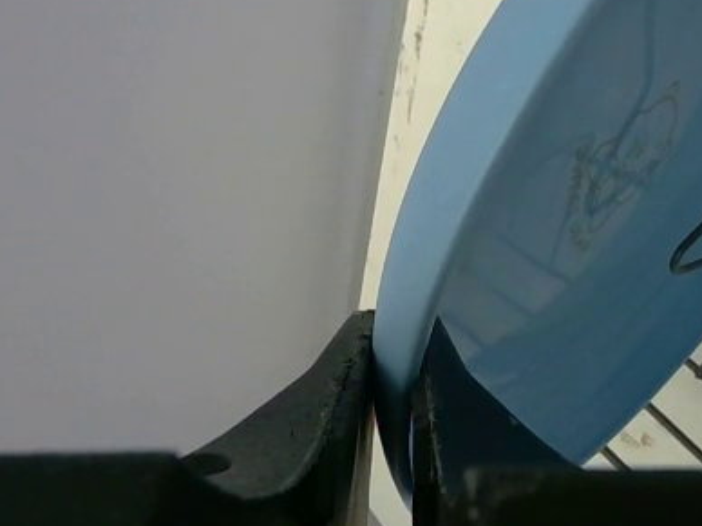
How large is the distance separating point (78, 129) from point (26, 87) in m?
0.04

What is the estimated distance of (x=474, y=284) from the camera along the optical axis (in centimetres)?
15.7

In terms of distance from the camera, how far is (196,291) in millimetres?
516

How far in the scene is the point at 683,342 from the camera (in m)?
0.22

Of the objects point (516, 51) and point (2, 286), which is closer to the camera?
point (516, 51)

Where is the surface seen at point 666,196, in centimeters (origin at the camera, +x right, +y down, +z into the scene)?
(8.5, -1.8, 18.0)

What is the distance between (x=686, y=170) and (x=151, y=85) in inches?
12.14

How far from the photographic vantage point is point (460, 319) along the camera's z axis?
16.1cm

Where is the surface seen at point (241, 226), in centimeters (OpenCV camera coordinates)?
(-7.5, -2.6, 50.2)

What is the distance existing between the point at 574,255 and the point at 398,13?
30.7cm

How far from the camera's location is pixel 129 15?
14.63 inches

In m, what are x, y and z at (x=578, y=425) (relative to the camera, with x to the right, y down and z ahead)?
(0.069, 0.049, 0.208)

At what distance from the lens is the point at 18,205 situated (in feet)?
1.33

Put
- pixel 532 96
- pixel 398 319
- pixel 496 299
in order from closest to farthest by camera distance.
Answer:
pixel 532 96 → pixel 398 319 → pixel 496 299

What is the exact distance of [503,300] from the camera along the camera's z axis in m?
0.17

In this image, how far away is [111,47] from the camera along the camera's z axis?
0.38 metres

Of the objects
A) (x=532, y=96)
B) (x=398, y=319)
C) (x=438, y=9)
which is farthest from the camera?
(x=438, y=9)

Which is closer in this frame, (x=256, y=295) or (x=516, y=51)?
(x=516, y=51)

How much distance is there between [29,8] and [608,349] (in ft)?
1.00

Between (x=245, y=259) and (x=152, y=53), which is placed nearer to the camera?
(x=152, y=53)

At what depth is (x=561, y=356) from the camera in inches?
7.74

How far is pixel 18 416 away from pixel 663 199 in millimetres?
455
